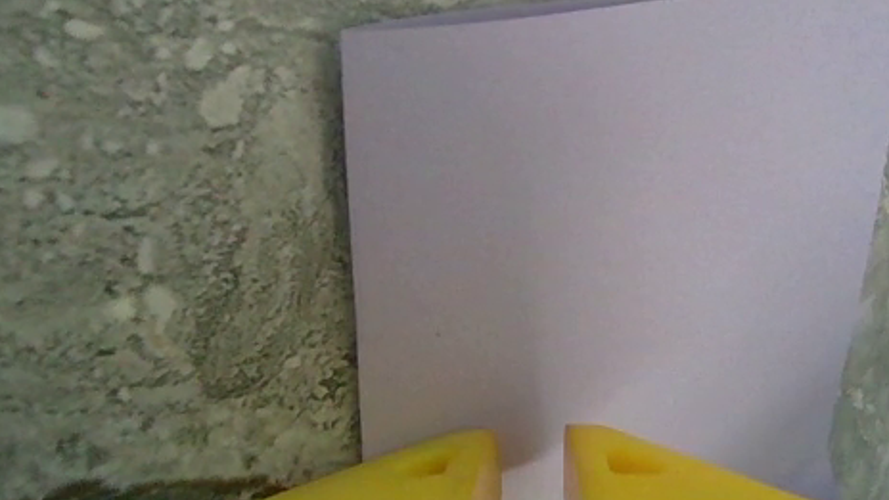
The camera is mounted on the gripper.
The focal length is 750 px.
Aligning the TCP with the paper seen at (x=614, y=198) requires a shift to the right.
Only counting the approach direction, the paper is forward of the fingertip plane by 12 mm.
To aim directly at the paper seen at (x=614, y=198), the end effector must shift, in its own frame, up.
